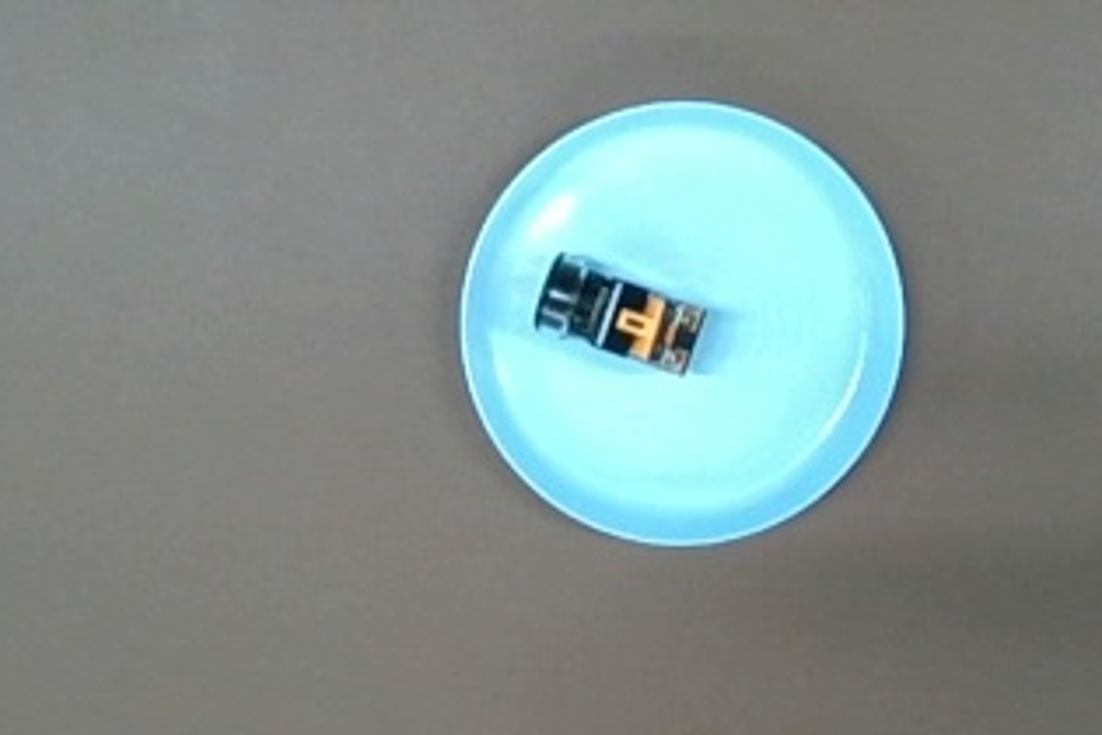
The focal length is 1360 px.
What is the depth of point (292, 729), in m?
0.615
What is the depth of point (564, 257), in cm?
56.2
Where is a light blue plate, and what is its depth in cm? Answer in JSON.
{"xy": [711, 208], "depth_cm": 57.5}
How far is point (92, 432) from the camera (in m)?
0.598
